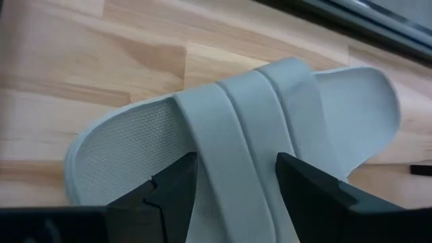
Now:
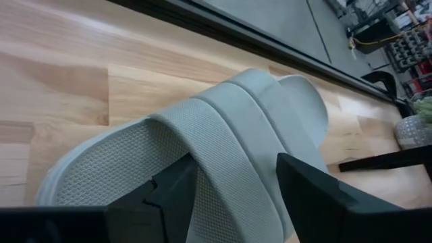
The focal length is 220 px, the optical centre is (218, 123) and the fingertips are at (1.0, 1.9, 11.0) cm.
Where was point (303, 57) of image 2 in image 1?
[401, 38]
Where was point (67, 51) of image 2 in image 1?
[156, 31]
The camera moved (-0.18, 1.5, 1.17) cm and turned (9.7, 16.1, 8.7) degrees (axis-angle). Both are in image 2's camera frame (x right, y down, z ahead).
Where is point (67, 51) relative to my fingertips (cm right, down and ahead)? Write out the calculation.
In image 1: (156, 31)
Lens distortion: small
Corrected for the turn = (156, 31) rotated by (-9.7, -16.1, -8.7) degrees = (75, 79)
Disparity in y = 79 - 51 = 28 px
Pixels from centre = 79 - 123 = -44 px
Depth = (focal length · move down - pixels from centre · move ahead) / disparity = (220 · 1.5 - (-44) · 1.17) / 28 = (330 - (-51.48)) / 28 = 381.48 / 28 = 13.6 cm
Right of the camera ≈ -9.5 cm
Down from the camera ≈ -4.5 cm
From the fingertips = (right, down, depth) - fingertips = (-9.5, -4.5, 13.6) - (1.0, 1.9, 11.0) = (-10.5, -6.4, 2.6) cm
Is that point where the fingertips would close? no
